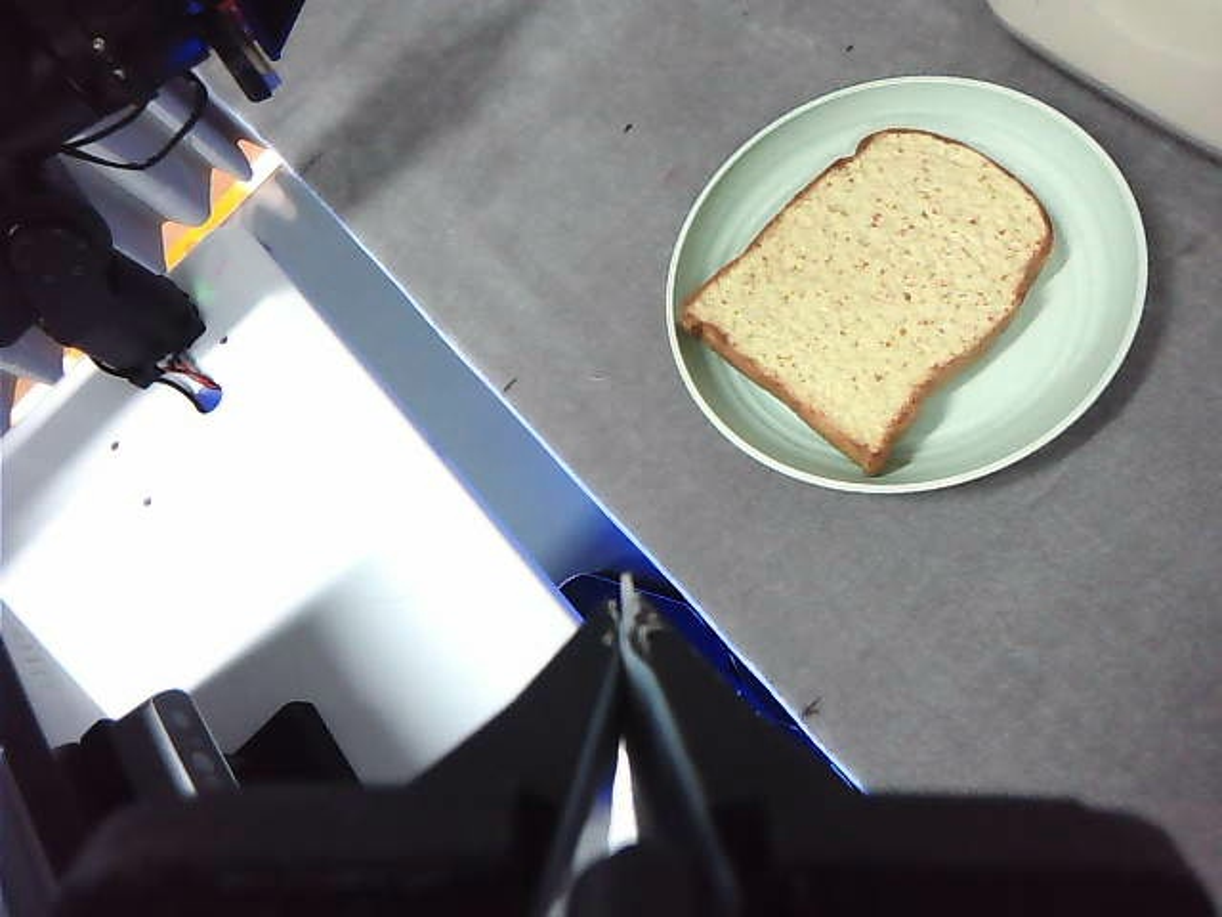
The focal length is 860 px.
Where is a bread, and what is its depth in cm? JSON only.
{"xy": [898, 266], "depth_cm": 38.6}
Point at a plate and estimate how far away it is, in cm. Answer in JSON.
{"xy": [1058, 354], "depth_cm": 36.0}
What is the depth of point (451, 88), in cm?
52.5
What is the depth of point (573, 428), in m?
0.430
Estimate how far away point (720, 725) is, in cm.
9.1
